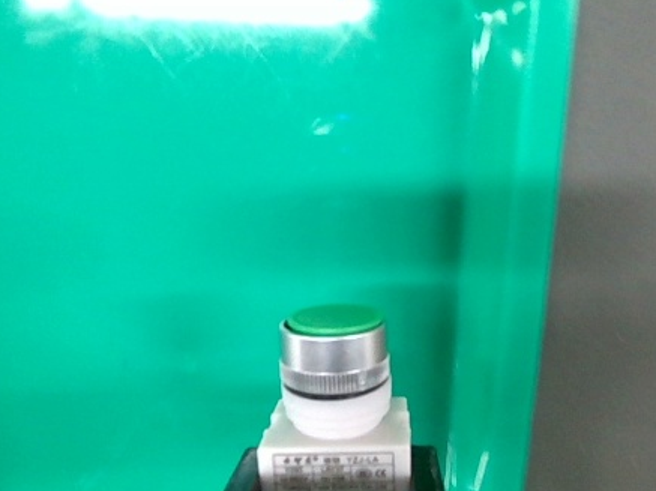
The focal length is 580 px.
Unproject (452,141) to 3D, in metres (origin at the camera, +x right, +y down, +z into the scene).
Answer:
(0.044, -0.037, 0.206)

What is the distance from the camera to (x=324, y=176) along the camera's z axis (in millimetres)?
212

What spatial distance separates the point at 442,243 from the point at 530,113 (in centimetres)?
5.9

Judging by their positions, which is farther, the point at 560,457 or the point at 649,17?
the point at 560,457

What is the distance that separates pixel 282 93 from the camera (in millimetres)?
206

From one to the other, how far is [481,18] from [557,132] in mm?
48

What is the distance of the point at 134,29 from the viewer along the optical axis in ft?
0.668

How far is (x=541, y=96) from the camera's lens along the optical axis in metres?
0.174

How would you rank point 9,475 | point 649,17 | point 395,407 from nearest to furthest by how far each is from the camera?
point 395,407 < point 649,17 < point 9,475

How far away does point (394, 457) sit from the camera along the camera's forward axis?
13.5 centimetres

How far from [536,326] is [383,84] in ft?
0.320

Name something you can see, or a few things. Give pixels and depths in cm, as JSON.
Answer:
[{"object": "green cap", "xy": [335, 320], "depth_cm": 14.5}, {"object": "tray floor", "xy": [194, 189], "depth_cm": 21.6}]

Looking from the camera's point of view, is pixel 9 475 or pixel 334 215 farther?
pixel 9 475

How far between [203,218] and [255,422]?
86 mm

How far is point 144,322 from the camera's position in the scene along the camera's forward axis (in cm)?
22.9

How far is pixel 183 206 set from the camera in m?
0.217

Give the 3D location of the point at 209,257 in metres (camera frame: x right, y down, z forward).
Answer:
(-0.044, 0.005, 0.221)

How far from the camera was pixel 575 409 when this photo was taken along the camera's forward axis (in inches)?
9.06
